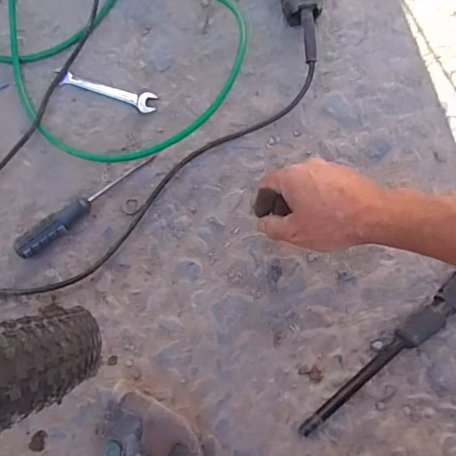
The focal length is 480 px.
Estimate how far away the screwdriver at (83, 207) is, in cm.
55.1
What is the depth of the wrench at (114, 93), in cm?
60.4
